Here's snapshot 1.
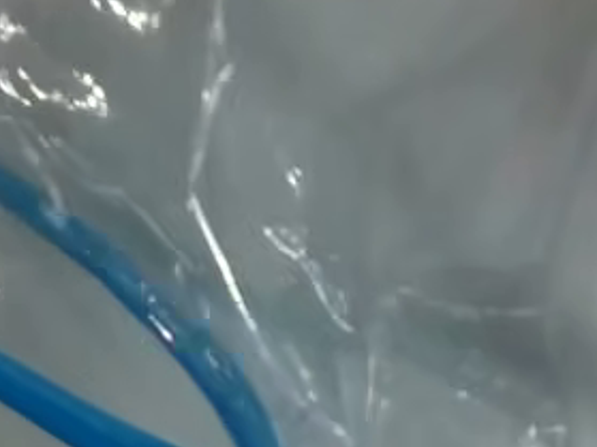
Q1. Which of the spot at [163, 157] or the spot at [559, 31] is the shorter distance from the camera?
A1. spot at [559, 31]

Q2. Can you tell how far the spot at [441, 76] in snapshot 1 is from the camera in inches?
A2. 9.3

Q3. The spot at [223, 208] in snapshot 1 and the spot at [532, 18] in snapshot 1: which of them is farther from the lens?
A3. spot at [223, 208] in snapshot 1

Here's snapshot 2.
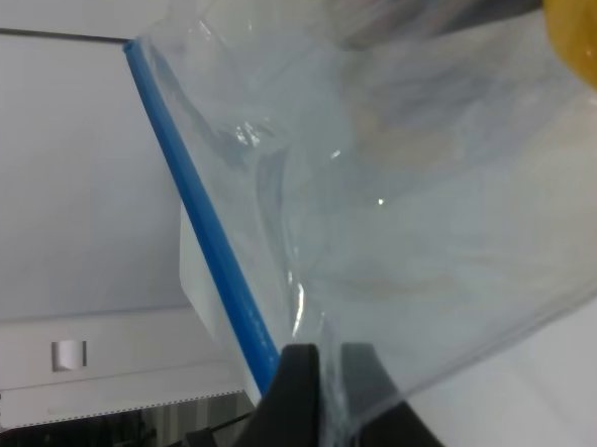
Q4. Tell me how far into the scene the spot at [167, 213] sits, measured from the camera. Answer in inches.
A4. 35.1

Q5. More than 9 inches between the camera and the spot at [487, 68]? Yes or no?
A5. Yes

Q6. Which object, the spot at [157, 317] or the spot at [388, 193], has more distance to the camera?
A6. spot at [157, 317]

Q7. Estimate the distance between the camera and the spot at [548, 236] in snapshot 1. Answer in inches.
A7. 8.3

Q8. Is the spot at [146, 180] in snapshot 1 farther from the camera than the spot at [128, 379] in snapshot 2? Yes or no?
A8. No

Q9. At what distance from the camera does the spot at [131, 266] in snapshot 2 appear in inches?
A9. 36.1

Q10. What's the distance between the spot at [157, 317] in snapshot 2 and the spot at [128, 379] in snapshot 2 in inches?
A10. 5.6

